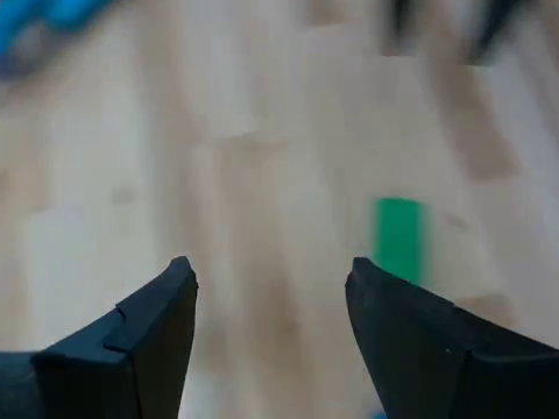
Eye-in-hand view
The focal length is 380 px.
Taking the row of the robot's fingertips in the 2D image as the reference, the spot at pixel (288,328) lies below it.
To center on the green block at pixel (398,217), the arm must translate right.
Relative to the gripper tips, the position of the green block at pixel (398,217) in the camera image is higher.
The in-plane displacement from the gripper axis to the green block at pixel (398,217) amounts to 9.7 cm to the right and 3.2 cm down.
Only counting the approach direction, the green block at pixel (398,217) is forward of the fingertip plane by 13.6 cm.
